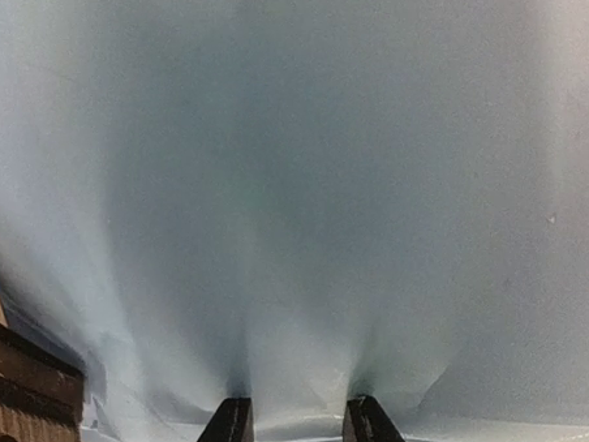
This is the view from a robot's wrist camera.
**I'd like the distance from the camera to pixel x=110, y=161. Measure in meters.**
About 0.097 meters.

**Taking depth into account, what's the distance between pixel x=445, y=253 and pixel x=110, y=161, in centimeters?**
Best guess: 7.6 centimeters.

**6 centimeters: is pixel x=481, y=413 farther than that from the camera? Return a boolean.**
true

